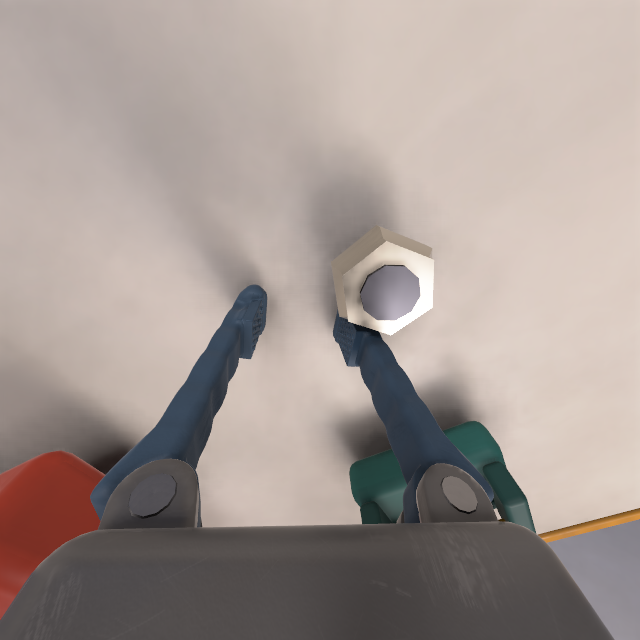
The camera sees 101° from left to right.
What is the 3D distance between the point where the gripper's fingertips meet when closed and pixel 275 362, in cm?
5.2

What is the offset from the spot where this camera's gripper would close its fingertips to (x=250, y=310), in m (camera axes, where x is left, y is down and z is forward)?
(0.025, -0.001, -0.033)

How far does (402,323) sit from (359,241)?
46 millimetres

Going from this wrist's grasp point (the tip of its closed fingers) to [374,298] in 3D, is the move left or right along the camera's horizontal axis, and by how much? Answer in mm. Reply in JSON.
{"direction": "right", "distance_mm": 38}

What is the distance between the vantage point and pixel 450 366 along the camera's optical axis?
0.212 m

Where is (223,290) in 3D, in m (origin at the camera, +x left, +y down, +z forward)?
(0.065, -0.020, 0.176)

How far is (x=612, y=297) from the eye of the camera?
0.188 meters

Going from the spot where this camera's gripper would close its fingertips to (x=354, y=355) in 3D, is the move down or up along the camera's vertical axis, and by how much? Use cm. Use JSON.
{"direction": "down", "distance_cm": 2.5}

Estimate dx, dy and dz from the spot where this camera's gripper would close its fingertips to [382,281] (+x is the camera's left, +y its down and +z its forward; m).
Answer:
(-0.040, -0.013, -0.059)

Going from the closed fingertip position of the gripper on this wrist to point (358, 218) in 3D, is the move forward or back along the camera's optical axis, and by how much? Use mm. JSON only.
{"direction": "back", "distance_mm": 19}

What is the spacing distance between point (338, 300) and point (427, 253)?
0.047m

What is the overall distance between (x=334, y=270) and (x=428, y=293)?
46 millimetres

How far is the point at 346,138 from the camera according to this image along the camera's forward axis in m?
0.139

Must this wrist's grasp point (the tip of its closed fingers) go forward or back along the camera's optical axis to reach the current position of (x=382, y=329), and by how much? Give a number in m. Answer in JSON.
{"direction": "back", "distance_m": 0.044}

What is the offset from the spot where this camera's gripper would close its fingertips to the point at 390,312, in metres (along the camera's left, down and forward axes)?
(-0.046, 0.001, -0.052)

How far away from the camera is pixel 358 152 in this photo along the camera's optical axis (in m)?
0.142

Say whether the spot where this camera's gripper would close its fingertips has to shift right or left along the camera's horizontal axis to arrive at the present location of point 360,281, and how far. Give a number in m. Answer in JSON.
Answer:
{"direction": "right", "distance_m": 0.031}

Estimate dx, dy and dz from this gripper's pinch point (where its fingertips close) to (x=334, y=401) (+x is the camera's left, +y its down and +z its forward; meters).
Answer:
(-0.025, 0.074, 0.049)

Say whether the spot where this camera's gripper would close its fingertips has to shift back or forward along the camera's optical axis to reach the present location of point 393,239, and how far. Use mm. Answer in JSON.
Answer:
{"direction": "back", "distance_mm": 58}

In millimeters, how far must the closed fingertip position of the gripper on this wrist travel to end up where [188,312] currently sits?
79
